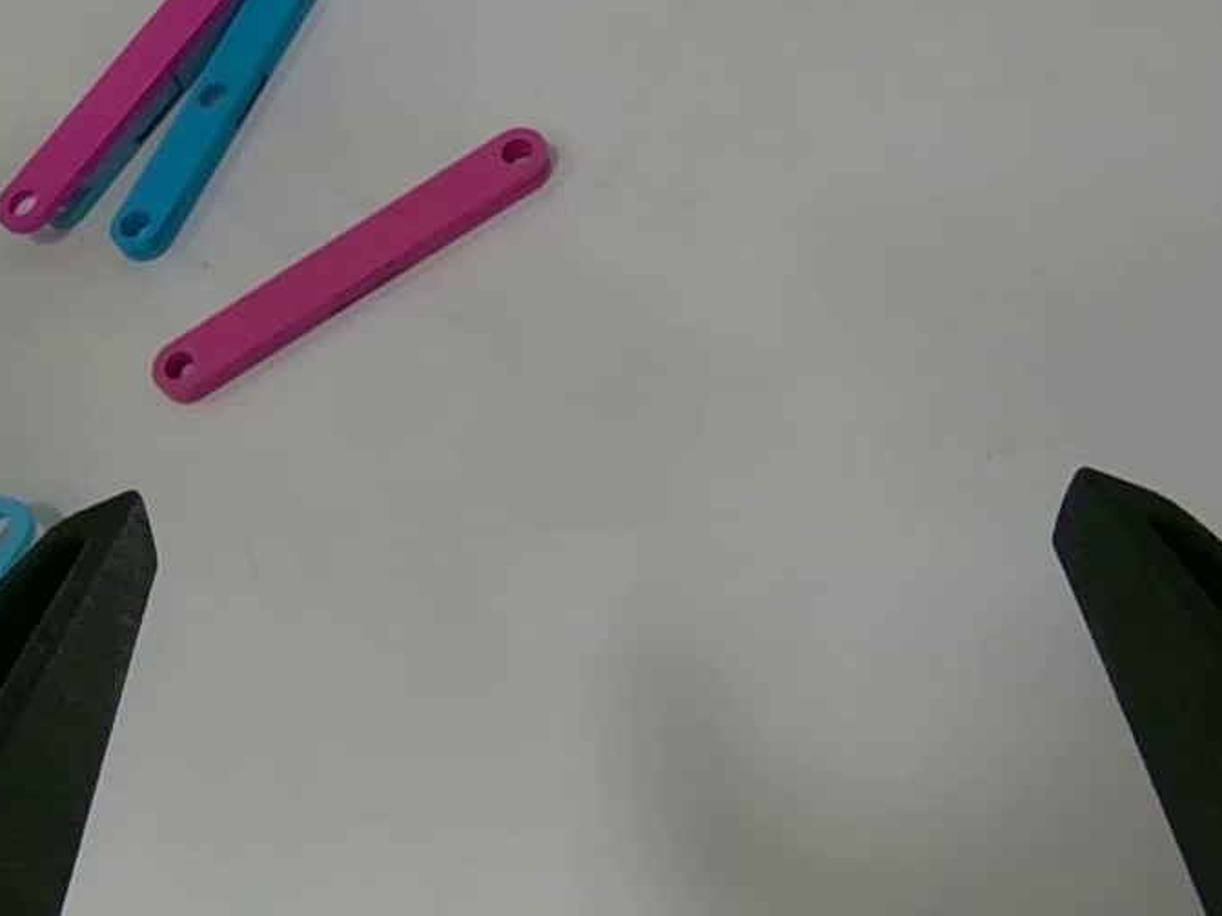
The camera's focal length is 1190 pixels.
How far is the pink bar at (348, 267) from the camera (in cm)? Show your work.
Actual span ≈ 12.8 cm
Endpoints: (161, 387), (547, 142)
Span in the image = √((547 − 161)² + (387 − 142)²) = 457 px
Distance = focal length × actual span / span in the image = 1190 × 12.8 / 457 = 33.3 cm
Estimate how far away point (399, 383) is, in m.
0.321
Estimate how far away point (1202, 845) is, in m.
0.097
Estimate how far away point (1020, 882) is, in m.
0.240
